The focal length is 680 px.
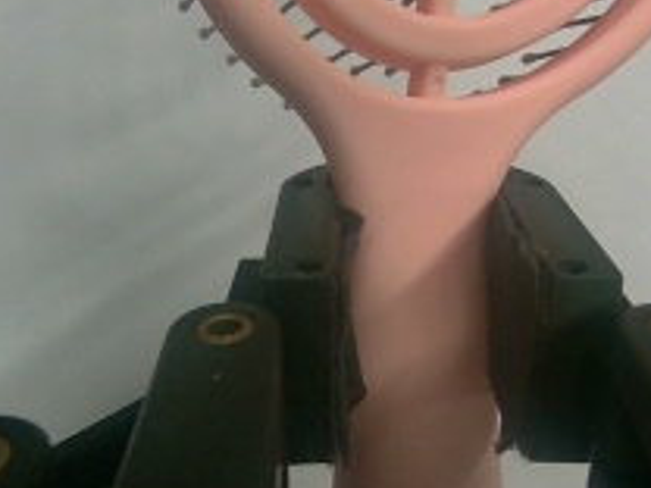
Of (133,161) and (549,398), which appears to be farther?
(133,161)

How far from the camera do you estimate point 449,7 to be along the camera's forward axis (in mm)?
82

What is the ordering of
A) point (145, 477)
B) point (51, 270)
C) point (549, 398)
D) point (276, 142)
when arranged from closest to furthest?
1. point (145, 477)
2. point (549, 398)
3. point (51, 270)
4. point (276, 142)

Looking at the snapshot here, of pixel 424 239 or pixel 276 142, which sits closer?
pixel 424 239

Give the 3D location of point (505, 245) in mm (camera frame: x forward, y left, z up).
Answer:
(84, -23, 0)

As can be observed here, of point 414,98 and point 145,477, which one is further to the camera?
point 414,98

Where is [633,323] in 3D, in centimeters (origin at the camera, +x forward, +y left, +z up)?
(7.0, -3.2, -0.8)

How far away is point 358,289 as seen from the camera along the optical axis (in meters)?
0.091

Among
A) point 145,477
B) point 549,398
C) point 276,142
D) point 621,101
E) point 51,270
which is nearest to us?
point 145,477

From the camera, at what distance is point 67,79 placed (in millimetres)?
204

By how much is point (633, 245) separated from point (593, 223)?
1.4cm

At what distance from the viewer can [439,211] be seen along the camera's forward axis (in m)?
0.088

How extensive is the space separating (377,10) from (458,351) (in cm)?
4.6

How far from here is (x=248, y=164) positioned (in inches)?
7.94

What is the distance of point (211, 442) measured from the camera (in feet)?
0.185

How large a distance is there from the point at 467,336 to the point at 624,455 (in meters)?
0.027

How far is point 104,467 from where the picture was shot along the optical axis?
68 millimetres

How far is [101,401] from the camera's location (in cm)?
17.4

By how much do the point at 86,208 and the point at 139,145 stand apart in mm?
24

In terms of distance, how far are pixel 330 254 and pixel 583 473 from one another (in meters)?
0.138

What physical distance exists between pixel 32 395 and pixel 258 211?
0.247 feet

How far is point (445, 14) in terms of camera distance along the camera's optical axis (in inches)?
3.22

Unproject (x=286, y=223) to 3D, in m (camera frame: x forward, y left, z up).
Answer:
(0.087, 0.005, 0.003)
